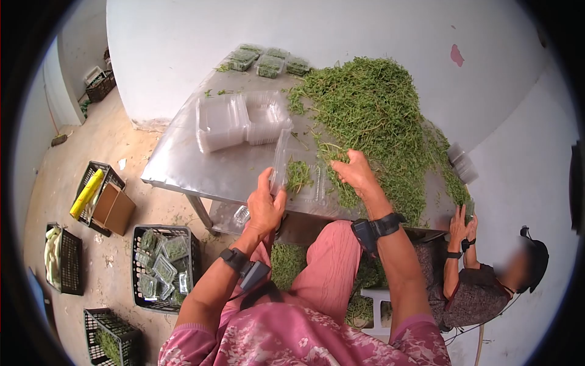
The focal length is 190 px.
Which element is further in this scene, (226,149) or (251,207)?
(226,149)

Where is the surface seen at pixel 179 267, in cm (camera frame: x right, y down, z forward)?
(-63.2, 41.6, 77.4)

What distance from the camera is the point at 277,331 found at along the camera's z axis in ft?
0.790

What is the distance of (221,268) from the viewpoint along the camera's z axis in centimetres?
30.6

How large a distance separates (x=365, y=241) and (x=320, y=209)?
0.504 ft

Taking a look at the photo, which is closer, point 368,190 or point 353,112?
point 368,190

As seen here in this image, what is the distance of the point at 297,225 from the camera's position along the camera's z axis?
3.417ft

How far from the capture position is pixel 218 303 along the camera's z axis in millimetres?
273

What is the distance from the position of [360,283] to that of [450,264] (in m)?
0.769

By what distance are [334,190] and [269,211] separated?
0.210 metres

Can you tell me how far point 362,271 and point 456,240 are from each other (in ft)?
2.663

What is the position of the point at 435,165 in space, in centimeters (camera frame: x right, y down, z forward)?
(70.5, -11.8, 77.6)

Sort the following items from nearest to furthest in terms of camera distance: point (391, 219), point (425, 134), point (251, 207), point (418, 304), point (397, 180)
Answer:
point (418, 304)
point (391, 219)
point (251, 207)
point (397, 180)
point (425, 134)

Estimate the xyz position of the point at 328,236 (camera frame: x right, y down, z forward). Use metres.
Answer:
(0.073, 0.120, 0.453)

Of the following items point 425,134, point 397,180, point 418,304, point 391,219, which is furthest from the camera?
point 425,134

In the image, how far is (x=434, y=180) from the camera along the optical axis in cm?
71.9

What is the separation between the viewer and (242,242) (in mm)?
345

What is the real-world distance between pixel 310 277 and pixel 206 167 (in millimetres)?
385

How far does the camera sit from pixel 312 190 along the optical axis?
46.1 centimetres

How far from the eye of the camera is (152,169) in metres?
0.373

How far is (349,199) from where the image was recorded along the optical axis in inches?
19.59

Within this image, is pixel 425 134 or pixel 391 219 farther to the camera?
pixel 425 134

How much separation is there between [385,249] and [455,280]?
1.772ft
